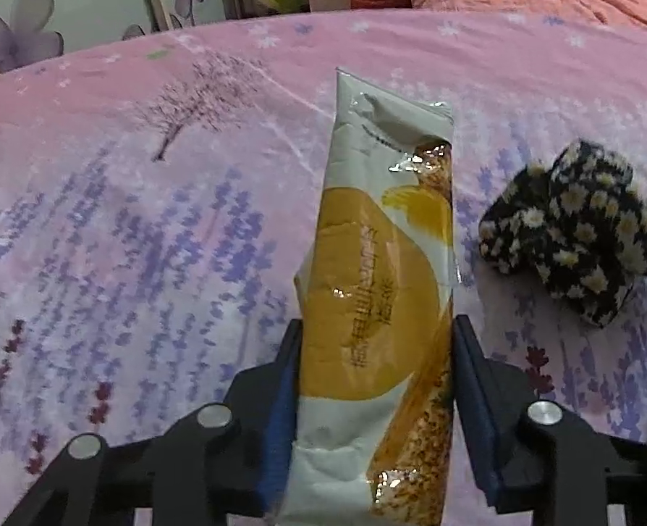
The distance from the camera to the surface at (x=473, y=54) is twenty-nine centimetres.
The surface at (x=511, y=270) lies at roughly seventeen centimetres from the camera.
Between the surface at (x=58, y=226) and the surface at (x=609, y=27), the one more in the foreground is the surface at (x=58, y=226).
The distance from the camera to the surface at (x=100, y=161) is twenty-seven centimetres.
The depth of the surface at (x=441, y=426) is ten centimetres.
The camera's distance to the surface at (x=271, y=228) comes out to twenty-one centimetres.
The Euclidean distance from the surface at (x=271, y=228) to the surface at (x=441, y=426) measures thirteen centimetres.
